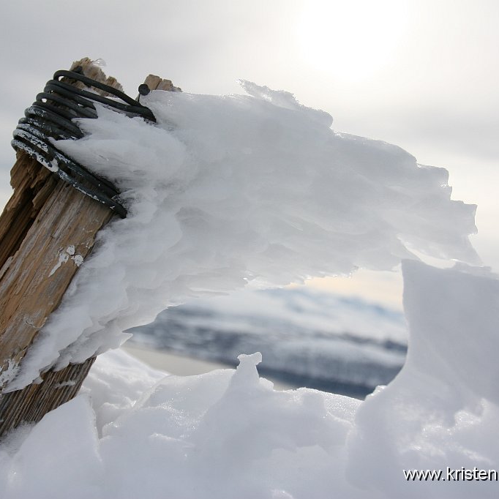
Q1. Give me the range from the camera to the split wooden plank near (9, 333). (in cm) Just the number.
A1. 41.1

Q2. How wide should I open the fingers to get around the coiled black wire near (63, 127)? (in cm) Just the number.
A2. 9.8

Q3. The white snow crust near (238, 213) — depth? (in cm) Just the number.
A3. 44.6

